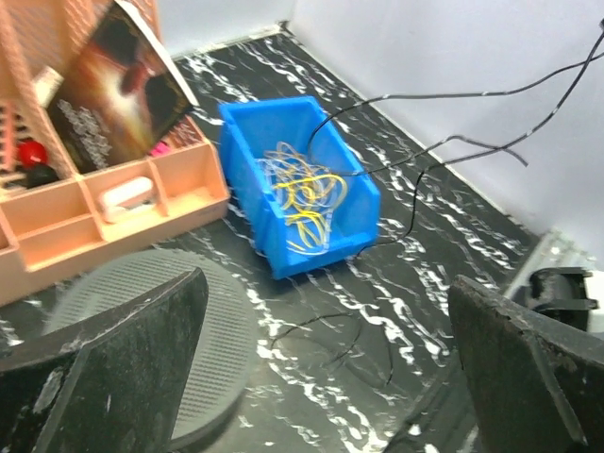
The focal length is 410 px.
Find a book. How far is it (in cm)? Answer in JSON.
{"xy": [122, 99], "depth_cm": 48.3}
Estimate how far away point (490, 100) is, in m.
0.749
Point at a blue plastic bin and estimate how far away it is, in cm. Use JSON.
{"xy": [263, 123], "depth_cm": 60.9}
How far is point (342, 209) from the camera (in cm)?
61.7
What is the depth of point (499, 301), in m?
0.109
